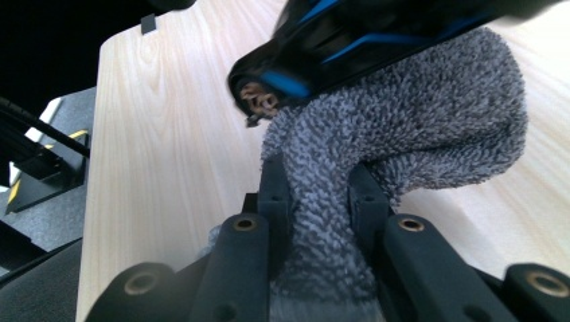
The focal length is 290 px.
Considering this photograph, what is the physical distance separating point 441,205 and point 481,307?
0.14 metres

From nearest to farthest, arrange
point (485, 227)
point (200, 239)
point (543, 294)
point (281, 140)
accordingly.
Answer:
point (543, 294), point (281, 140), point (485, 227), point (200, 239)

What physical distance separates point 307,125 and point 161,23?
1.288ft

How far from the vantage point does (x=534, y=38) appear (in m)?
0.23

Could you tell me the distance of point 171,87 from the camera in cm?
30.3

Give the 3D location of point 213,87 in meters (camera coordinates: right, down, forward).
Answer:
(-0.070, -0.072, 0.287)

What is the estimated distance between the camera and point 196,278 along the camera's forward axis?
62mm

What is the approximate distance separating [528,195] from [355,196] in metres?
0.15

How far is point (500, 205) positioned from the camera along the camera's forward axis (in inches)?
6.49

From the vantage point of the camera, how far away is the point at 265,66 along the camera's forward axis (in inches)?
4.03

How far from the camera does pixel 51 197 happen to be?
122.4 cm

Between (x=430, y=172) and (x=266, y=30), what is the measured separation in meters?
0.28

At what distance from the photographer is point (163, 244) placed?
201 mm

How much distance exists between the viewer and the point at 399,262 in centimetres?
6.0

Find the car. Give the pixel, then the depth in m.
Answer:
(350, 40), 0.083 m

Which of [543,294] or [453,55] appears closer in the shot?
[543,294]

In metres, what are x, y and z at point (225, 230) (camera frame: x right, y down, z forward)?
(-0.014, 0.016, 0.068)

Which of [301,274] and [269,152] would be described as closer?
[301,274]
